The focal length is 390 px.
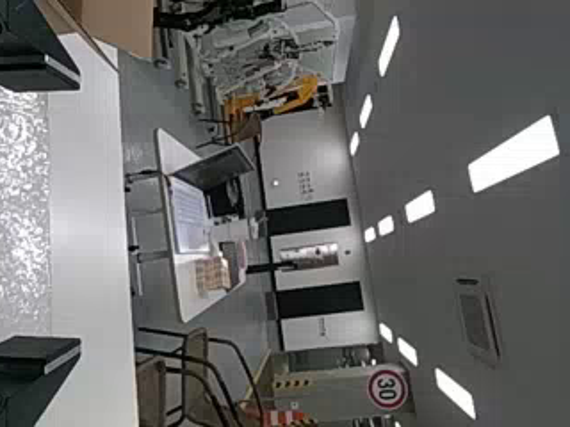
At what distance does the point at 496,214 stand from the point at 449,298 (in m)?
1.671

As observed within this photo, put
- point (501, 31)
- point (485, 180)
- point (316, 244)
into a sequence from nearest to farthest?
point (501, 31) < point (485, 180) < point (316, 244)

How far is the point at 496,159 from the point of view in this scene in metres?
3.175

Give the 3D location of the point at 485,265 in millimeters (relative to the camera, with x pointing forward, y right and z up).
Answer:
(3715, 1855, -490)

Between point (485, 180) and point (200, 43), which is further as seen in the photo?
point (200, 43)

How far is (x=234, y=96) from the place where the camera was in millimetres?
6514

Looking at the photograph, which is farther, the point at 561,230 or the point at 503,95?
the point at 503,95

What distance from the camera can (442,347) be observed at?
5.190 m

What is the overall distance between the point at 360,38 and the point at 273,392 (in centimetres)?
679.6

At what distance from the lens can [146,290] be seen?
2469mm

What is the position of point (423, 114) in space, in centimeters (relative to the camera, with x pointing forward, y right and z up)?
(476.9, 165.5, 119.4)

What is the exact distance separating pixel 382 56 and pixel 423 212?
8.360ft

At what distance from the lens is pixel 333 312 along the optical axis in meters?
8.903

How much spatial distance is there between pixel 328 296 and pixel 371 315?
1088 mm

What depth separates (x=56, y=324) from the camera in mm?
414

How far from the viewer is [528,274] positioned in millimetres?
3034

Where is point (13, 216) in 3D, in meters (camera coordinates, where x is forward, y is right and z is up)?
(0.334, -0.248, -0.003)

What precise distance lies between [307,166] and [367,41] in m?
2.765

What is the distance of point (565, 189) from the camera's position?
8.156 feet

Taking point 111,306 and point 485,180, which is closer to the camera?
point 111,306

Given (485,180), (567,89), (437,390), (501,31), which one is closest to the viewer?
(567,89)

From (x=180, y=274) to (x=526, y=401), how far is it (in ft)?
11.326

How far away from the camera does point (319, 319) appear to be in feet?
29.208
